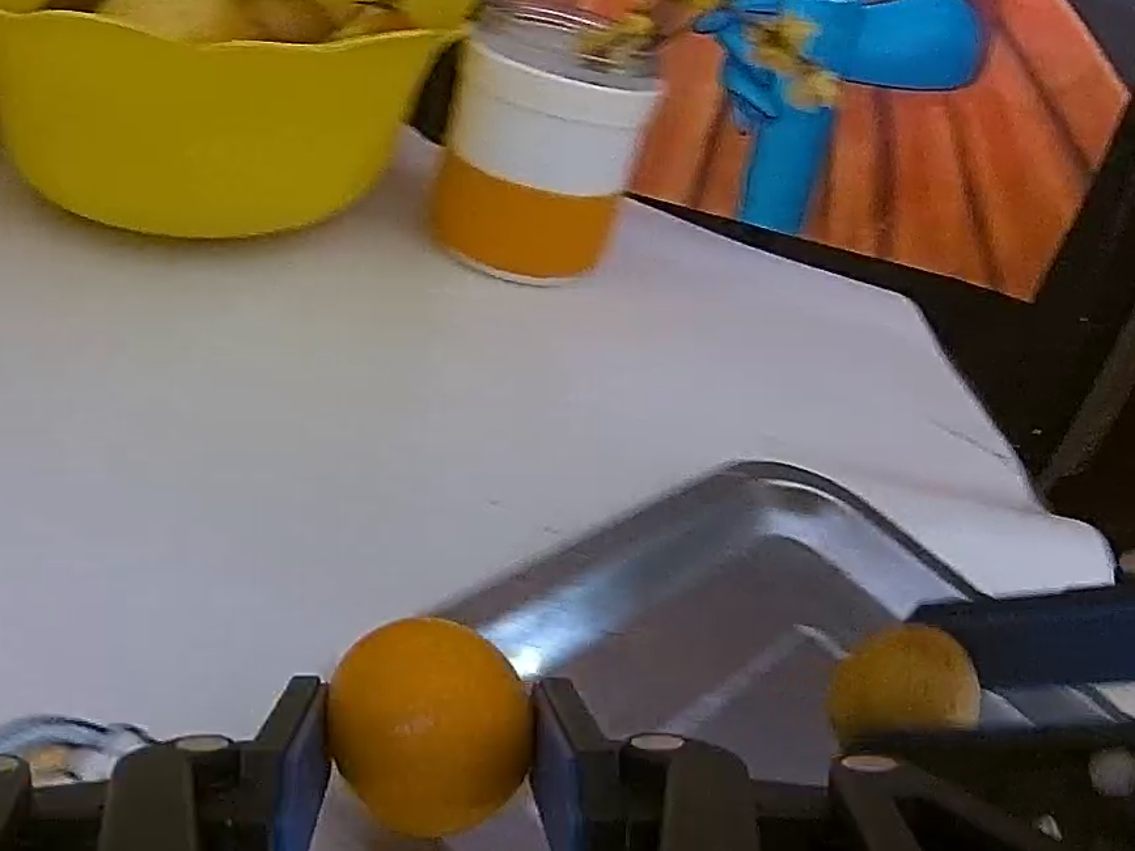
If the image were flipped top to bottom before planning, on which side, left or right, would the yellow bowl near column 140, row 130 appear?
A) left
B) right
A
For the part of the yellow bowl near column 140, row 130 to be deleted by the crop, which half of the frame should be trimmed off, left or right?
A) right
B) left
B
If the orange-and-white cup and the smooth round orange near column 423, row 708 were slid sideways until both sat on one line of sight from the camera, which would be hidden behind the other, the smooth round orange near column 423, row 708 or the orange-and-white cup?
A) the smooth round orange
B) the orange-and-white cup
B
